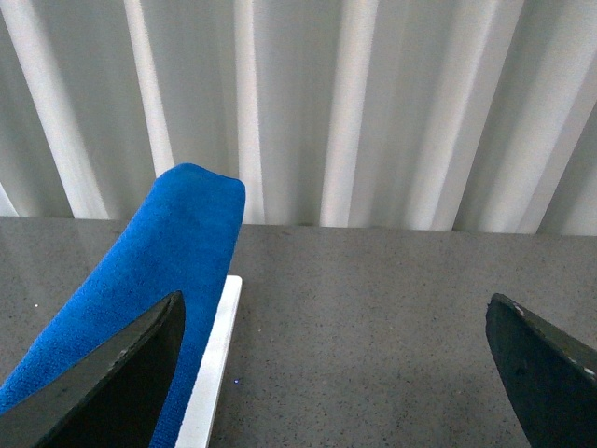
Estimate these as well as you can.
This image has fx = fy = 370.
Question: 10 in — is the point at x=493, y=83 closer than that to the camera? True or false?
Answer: false

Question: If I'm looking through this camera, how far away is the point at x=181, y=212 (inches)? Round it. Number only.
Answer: 15

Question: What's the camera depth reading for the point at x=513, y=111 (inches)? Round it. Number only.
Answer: 23

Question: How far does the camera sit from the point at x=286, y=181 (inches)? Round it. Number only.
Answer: 25

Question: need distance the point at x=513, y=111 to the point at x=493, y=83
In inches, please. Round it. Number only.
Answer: 3

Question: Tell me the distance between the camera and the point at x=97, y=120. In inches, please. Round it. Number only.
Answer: 23

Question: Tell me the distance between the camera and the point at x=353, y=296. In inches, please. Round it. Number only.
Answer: 20

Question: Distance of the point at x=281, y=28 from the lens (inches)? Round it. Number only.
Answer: 20

